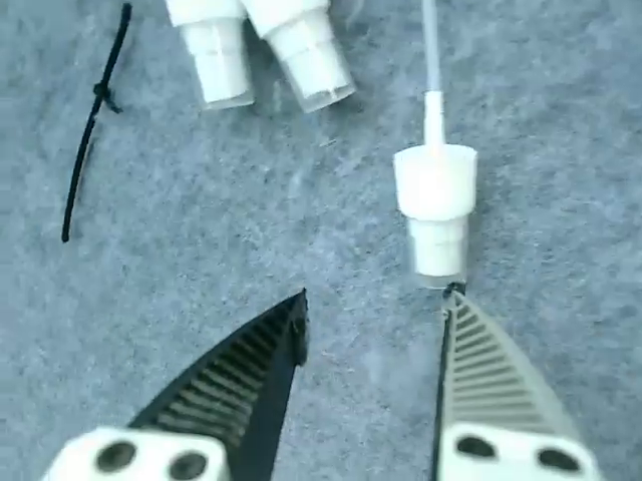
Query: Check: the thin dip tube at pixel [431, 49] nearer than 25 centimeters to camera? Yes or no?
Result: Yes.
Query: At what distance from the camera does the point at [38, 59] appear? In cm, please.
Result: About 17.4 centimeters.
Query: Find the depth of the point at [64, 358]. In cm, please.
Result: About 24.0 centimeters.
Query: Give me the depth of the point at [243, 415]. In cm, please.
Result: About 8.7 centimeters.
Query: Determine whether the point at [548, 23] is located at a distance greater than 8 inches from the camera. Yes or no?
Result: No.
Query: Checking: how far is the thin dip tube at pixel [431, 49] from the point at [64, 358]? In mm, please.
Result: About 231 millimeters.
